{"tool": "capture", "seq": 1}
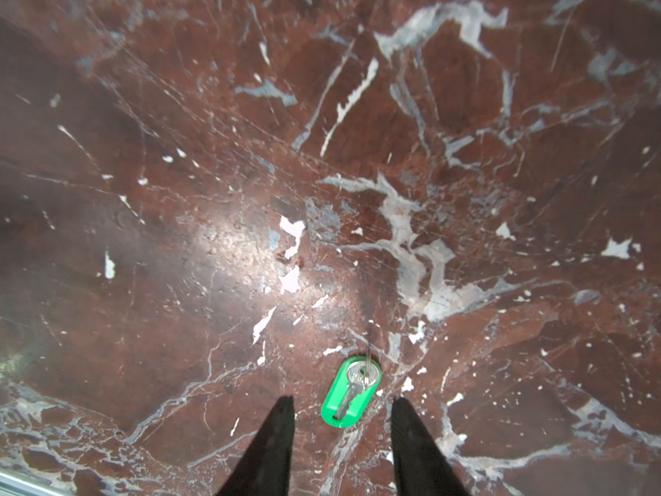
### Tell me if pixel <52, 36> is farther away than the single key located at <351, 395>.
no

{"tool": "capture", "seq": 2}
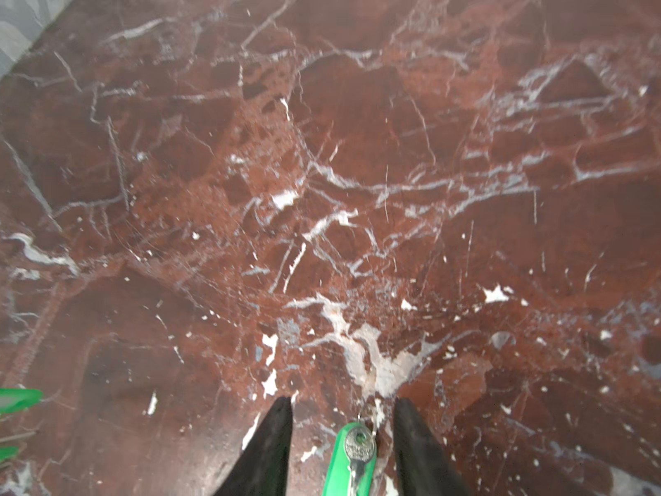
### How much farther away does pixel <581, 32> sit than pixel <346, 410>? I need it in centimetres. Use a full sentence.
From the viewpoint, pixel <581, 32> is farther than pixel <346, 410> by approximately 5.1 cm.

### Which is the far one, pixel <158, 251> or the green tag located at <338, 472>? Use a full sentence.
Of pixel <158, 251> and the green tag located at <338, 472>, the camera is farther from pixel <158, 251>.

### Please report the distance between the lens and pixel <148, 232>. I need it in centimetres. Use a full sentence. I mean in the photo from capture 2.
The range from the camera to pixel <148, 232> is 24.5 cm.

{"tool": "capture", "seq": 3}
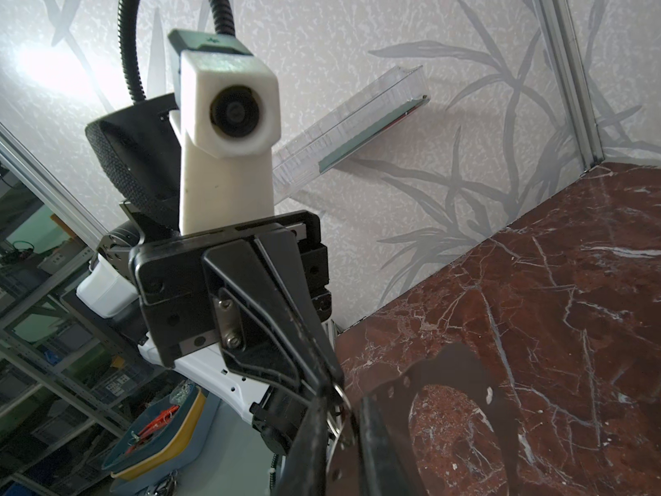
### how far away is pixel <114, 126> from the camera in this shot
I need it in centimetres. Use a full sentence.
The depth of pixel <114, 126> is 16.6 cm.

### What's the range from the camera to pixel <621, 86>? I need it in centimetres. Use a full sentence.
In this image, the depth of pixel <621, 86> is roughly 51.6 cm.

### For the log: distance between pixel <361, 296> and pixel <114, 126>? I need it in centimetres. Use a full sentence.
In the real scene, pixel <361, 296> and pixel <114, 126> are separated by 64.3 cm, point to point.

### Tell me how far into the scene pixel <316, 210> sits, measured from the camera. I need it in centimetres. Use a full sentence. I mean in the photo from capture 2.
In camera coordinates, pixel <316, 210> has a depth of 21.0 cm.

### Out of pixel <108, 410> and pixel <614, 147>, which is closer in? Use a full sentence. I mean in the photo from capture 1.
Of pixel <108, 410> and pixel <614, 147>, the shallower in depth is pixel <614, 147>.

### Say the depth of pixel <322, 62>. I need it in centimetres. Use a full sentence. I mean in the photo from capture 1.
The distance between the lens and pixel <322, 62> is 9.8 cm.

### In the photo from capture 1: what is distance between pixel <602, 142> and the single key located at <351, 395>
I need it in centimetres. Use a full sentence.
The distance separating pixel <602, 142> and the single key located at <351, 395> is roughly 15.1 cm.

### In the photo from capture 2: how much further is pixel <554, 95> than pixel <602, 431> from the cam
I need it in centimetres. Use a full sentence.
Relative to pixel <602, 431>, pixel <554, 95> is further back by 6.9 cm.

